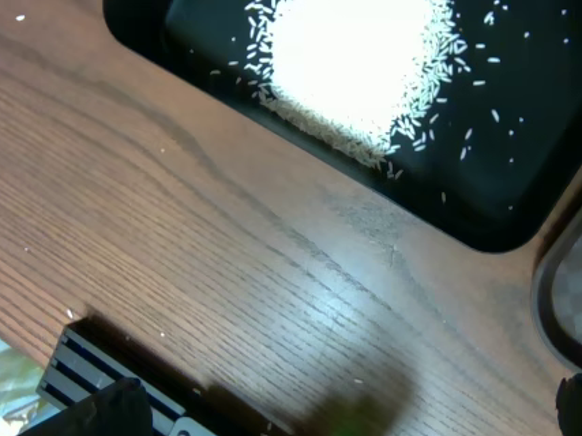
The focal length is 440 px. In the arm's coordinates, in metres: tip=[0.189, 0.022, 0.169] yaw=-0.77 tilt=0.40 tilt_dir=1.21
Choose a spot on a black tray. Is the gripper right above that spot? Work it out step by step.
Black tray: pixel (558, 82)
Spot straight below the gripper: (398, 272)
Gap right in the picture ≈ 0.086 m
Gap up in the picture ≈ 0.111 m
Picture right, in the arm's axes = (cos(yaw), sin(yaw)) = (cos(-0.77), sin(-0.77)) = (0.718, -0.696)
Picture up, in the arm's axes = (-sin(yaw), cos(yaw)) = (0.696, 0.718)
Move = gap right × picture right + gap up × picture up = 0.086 × (0.718, -0.696) + 0.111 × (0.696, 0.718) = (0.139, 0.020) m
Goal = tip + move = (0.189, 0.022) + (0.139, 0.020) = (0.328, 0.042) m
Distance to move = √(0.139² + 0.020²) = 0.140 m
Lined up (within 0.02 m)? 0.140 ≥ 0.02, so no
